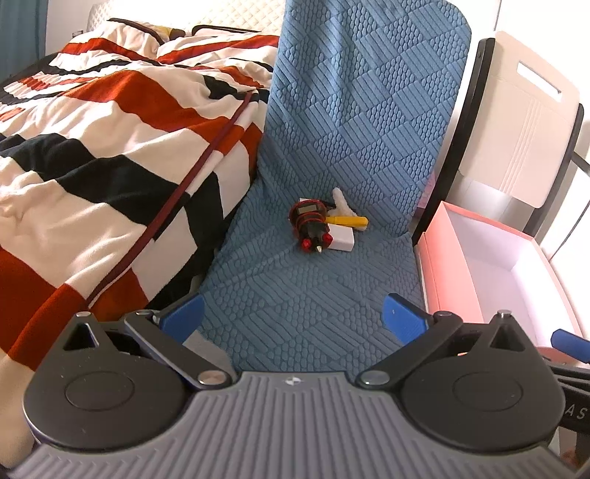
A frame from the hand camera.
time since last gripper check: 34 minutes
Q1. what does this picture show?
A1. a gripper reaches toward a blue quilted surface with a few small items on it, next to a bed with a striped cover.

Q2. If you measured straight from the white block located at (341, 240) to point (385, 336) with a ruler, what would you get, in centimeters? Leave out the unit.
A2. 20.1

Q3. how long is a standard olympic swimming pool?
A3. 50 metres

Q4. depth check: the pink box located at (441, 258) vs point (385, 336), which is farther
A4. pink box located at (441, 258)

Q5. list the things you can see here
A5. a gripper, a blue quilted cover, a red-and-black gadget, a yellow-handled item, a white block, a pink box, a pale folding chair and a bed with a patterned cover.

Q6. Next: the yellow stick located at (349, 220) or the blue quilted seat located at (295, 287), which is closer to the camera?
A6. blue quilted seat

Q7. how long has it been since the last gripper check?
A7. 34 minutes

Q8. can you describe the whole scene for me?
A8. a dark gripper with blue tips is at the bottom of the view, facing a blue quilted cover with a small pile of objects on it. a bed with a red, black and white cover is on the left. on the right there's an open pink box and a pale folding chair.

